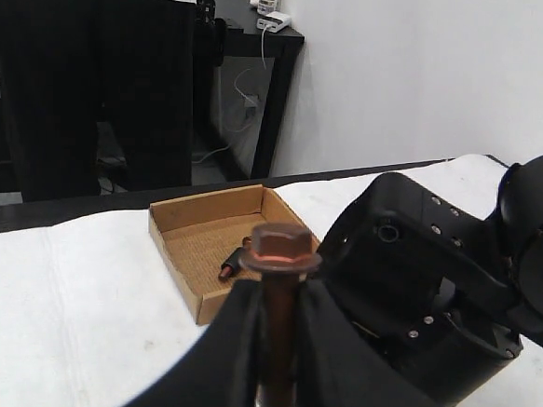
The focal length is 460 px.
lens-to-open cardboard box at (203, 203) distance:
56 cm
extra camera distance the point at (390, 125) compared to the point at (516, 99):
32 cm
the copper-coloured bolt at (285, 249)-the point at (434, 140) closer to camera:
the copper-coloured bolt at (285, 249)
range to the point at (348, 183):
72 cm
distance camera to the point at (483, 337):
23 cm
